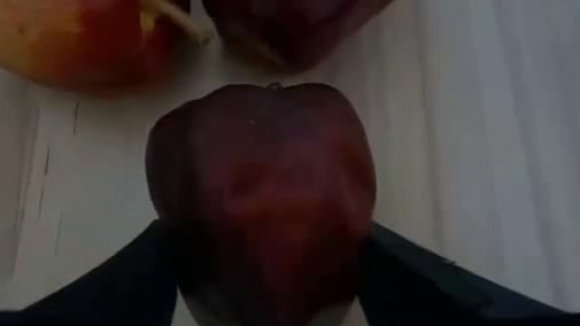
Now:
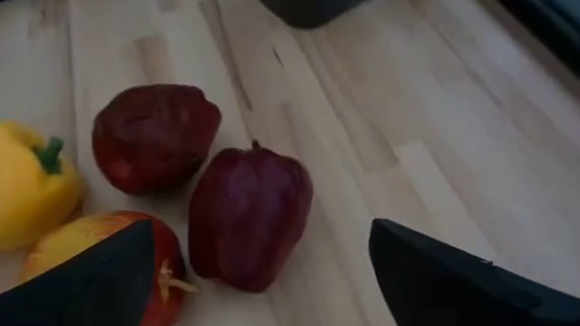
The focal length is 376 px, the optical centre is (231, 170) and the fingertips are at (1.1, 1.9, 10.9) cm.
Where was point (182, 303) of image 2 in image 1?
[174, 52]
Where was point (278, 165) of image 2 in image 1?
out of view
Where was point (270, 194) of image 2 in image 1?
out of view
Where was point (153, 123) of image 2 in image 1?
out of view
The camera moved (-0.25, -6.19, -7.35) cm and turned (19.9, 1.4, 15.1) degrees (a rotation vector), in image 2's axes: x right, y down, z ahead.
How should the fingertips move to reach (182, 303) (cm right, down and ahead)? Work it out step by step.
Match in image 1: (174, 52)
Lens distortion: small
Corrected for the turn = (174, 52) rotated by (-19.9, -1.4, -15.1) degrees = (156, 204)
Parallax in y = 204 − 303 = -99 px
Pixels from centre = 204 − 170 = 34 px
Depth = (focal length × move down − pixels from centre × move ahead) ÷ parallax = (376 × (-6.19) − 34 × (-7.35)) ÷ (-99) = (-2327.44 − (-249.9)) ÷ (-99) = -2077.54 ÷ (-99) = 21.0 cm
Right of the camera = (x − centre x) × depth ÷ focal length = (182 − 231) × 21.0 ÷ 376 = -2.7 cm
Down from the camera = (y − centre y) × depth ÷ focal length = (303 − 170) × 21.0 ÷ 376 = 7.4 cm
From the fingertips = (right, down, depth) − fingertips = (-2.7, 7.4, 21.0) − (1.1, 1.9, 10.9) = (-3.8, 5.5, 10.1) cm
Is that point where the fingertips would close? no
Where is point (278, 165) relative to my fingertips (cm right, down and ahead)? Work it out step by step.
Match in image 1: out of view, so can't triangulate
Estimated depth ≈ 20.7 cm
Right of the camera = (x − centre x) × depth ÷ focal length = (278 − 231) × 20.7 ÷ 376 = 2.6 cm
Down from the camera = (y − centre y) × depth ÷ focal length = (165 − 170) × 20.7 ÷ 376 = -0.3 cm
From the fingertips = (right, down, depth) − fingertips = (2.6, -0.3, 20.7) − (1.1, 1.9, 10.9) = (1.5, -2.2, 9.8) cm
Is that point where the fingertips would close? no
